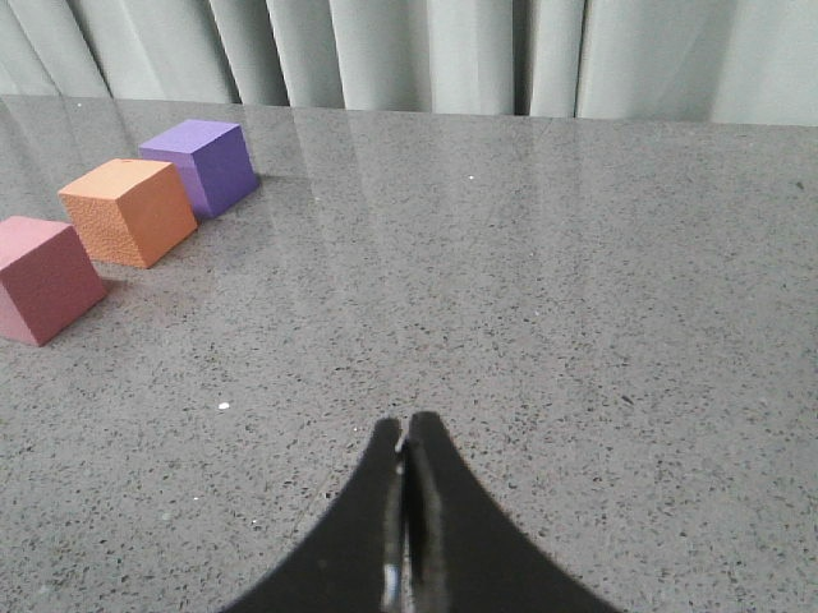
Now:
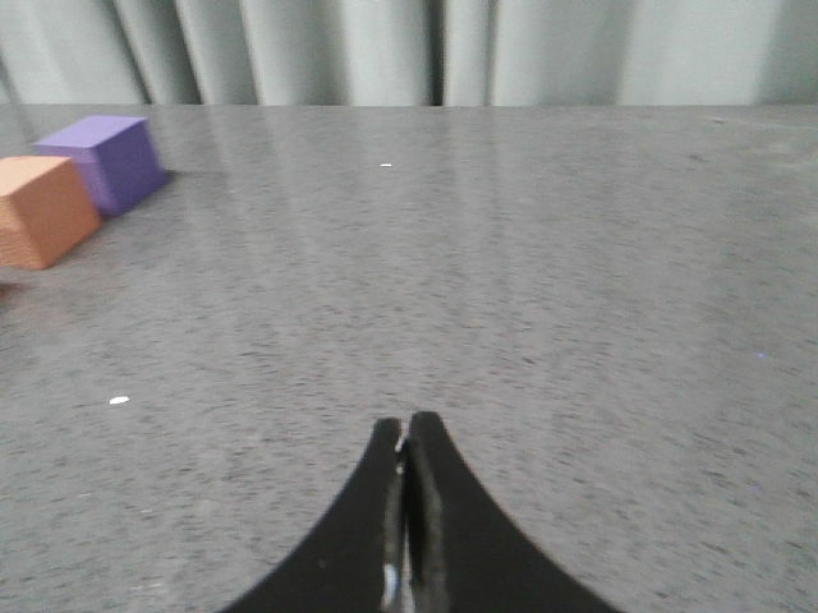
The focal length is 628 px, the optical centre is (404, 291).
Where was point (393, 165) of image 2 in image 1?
[477, 178]
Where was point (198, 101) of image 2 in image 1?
[285, 103]
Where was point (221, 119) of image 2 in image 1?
[308, 122]
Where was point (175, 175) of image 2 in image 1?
[266, 179]
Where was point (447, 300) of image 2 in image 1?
[538, 326]
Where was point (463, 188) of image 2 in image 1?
[551, 206]
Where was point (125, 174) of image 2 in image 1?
[222, 178]
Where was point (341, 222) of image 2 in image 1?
[429, 237]
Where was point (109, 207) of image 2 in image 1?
[205, 210]
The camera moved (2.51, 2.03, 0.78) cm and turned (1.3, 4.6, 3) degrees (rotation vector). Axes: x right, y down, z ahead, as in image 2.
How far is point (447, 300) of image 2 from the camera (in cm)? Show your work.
Match in image 1: (538, 326)
Lens distortion: small
Without the rotation = (538, 326) rotated by (-1.3, -4.6, -3) degrees = (488, 334)
Disparity in x = 488 - 447 = 41 px
Pixels from centre = 488 - 404 = 84 px
Depth = (focal length * move right - pixels from centre * move ahead) / disparity = (628 * 2.51 - 84 * 0.78) / 41 = (1576.28 - 65.52) / 41 = 1510.76 / 41 = 36.8 cm
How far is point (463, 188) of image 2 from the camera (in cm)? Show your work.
Match in image 1: (551, 206)
Lens distortion: small
Without the rotation = (551, 206) rotated by (-1.3, -4.6, -3) degrees = (494, 216)
Disparity in x = 494 - 463 = 31 px
Pixels from centre = 494 - 404 = 90 px
Depth = (focal length * move right - pixels from centre * move ahead) / disparity = (628 * 2.51 - 90 * 0.78) / 31 = (1576.28 - 70.2) / 31 = 1506.08 / 31 = 48.6 cm
